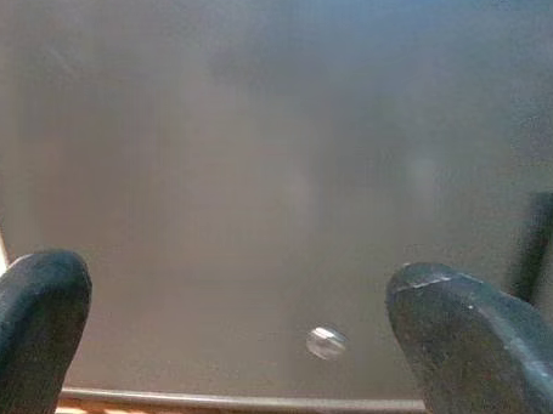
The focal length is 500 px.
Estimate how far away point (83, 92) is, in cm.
24.2
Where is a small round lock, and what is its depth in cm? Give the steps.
Position in the image: (326, 344)
Opposite edges: (306, 337), (344, 350)
Apparent span = sqrt((344 - 306)^2 + (350 - 337)^2) = 40 px
True span: about 2.6 cm
Distance = focal length * true span / apparent span = 500 * 2.6 / 40 = 32.5 cm
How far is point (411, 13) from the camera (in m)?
0.215
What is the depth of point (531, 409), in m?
0.061
